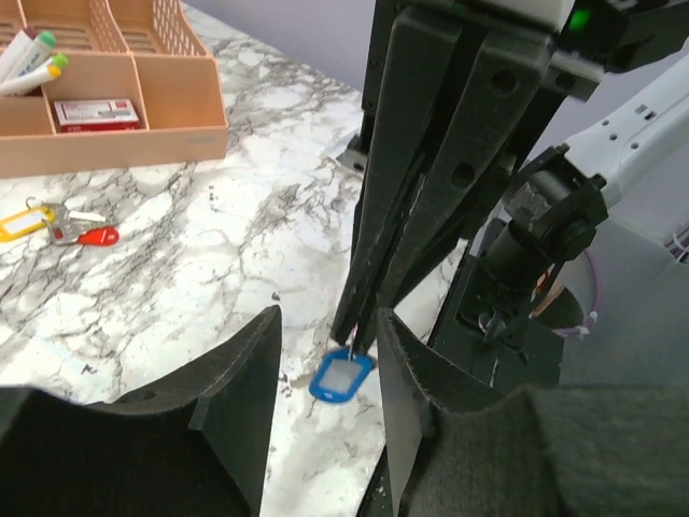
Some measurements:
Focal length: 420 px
Is the separation between the glossy blue tag at (341, 377) and the camera under 9 centimeters? Write 1 for yes and 0 for no. 0
Of the point at (496, 288) and the point at (416, 141), which one is farther from the camera? the point at (496, 288)
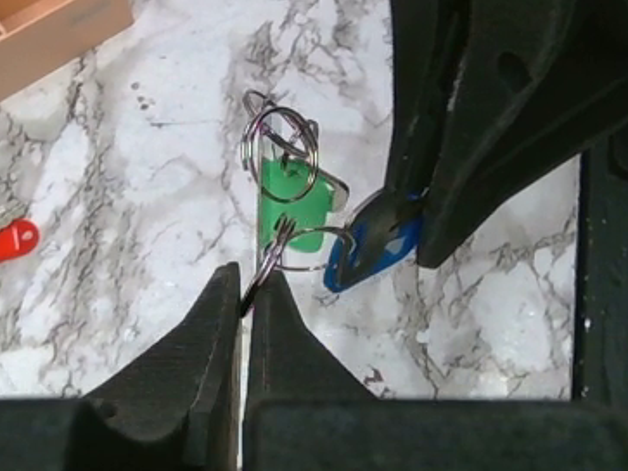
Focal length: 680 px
Is the separation between the blue tag at (395, 251) and the camera under 9 centimeters? Write 1 for yes and 0 for no. 0
Of the point at (573, 381) and the point at (608, 158), which one is farther from the camera? the point at (608, 158)
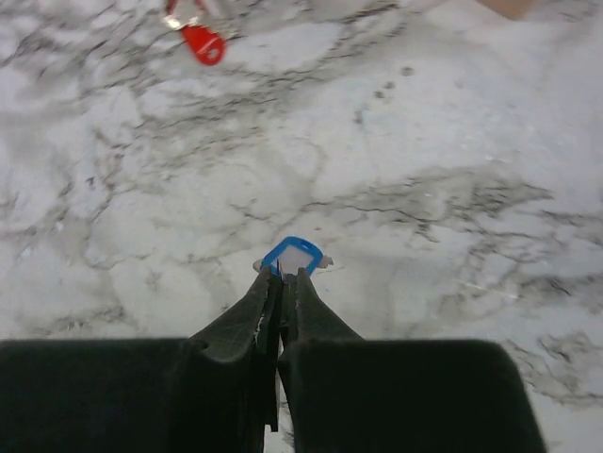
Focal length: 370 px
Is the separation between the point at (356, 154) and the camera under 50 centimeters? Write 1 for yes and 0 for no. 1
Of the point at (189, 202) and the point at (541, 72), which one is farther from the camera? the point at (189, 202)
